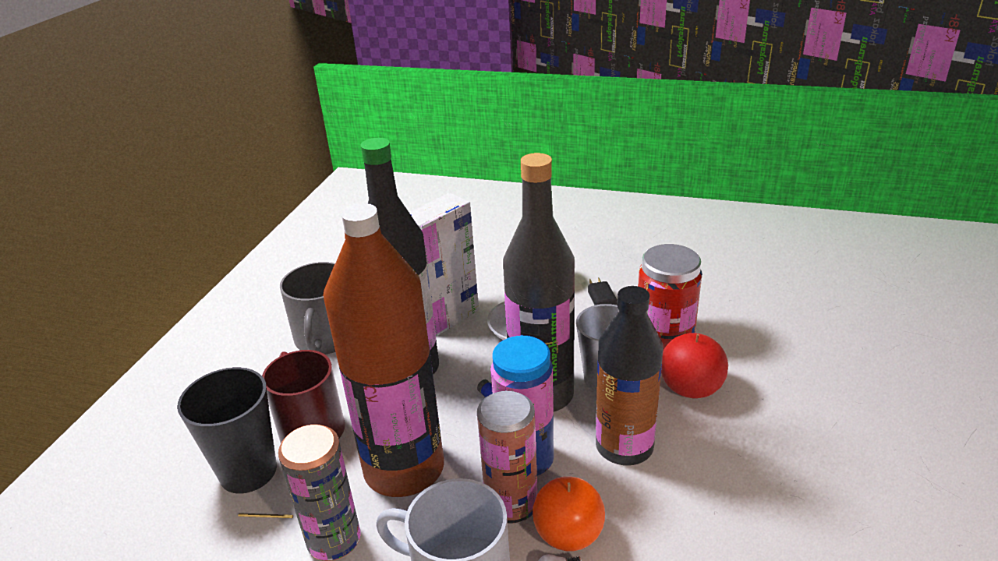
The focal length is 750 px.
**Question:** does the plug at (601, 293) sit closer to the lens than the mug at (306, 403) does
**Answer:** No

**Question:** How far back from the lens is the bottle at (628, 381)? [cm]
**Answer:** 73 cm

**Question:** is the spot at (646, 327) further away than 30 cm from cam
**Answer:** Yes

**Question:** In this picture, how far from the camera is the spot at (852, 467)? [cm]
**Answer:** 78 cm

**Question:** Estimate depth: the spot at (432, 345). [cm]
**Answer:** 91 cm

